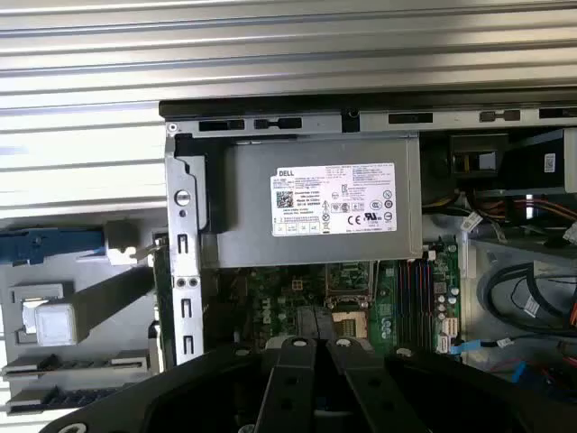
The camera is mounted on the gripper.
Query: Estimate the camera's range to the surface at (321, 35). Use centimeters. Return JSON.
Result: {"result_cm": 36.9}
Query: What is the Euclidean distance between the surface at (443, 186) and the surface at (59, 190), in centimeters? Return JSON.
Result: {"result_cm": 40.6}
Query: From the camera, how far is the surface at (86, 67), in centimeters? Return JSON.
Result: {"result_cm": 37.0}
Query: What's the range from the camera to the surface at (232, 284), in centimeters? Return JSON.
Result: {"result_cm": 32.2}
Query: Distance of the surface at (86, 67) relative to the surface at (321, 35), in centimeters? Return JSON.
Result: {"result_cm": 24.9}
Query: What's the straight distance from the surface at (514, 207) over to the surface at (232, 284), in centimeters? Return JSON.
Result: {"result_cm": 28.2}
